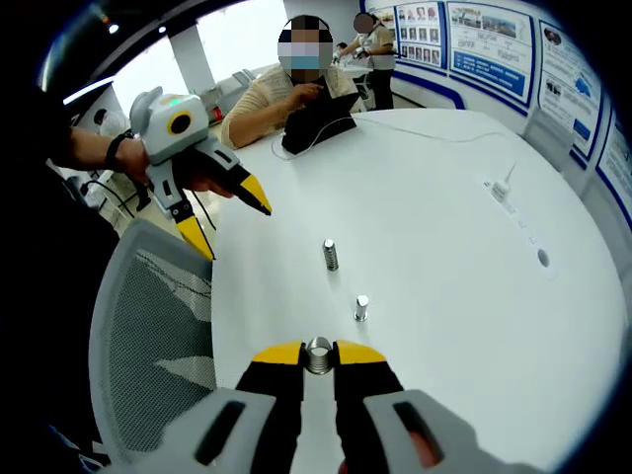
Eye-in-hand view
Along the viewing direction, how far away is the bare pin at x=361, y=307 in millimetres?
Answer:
Seen from the camera, the bare pin at x=361, y=307 lies at a depth of 203 mm.
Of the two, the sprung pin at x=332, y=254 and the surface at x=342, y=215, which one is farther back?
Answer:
When the sprung pin at x=332, y=254 and the surface at x=342, y=215 are compared by camera distance, the farther is the surface at x=342, y=215.
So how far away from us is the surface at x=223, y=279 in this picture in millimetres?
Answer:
The distance between the lens and the surface at x=223, y=279 is 308 mm.
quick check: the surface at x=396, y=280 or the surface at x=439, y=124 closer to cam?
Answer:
Comparing how far the surface at x=396, y=280 and the surface at x=439, y=124 are from the camera, the nearer is the surface at x=396, y=280.
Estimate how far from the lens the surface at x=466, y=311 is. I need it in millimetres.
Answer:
The depth at the surface at x=466, y=311 is 220 mm.
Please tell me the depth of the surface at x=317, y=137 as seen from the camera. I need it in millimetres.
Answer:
The estimated depth of the surface at x=317, y=137 from the camera is 496 mm.
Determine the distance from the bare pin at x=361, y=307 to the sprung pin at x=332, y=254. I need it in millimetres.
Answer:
The distance separating the bare pin at x=361, y=307 and the sprung pin at x=332, y=254 is roughly 81 mm.
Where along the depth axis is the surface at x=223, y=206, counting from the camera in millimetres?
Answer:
In this image, the depth of the surface at x=223, y=206 is roughly 422 mm.
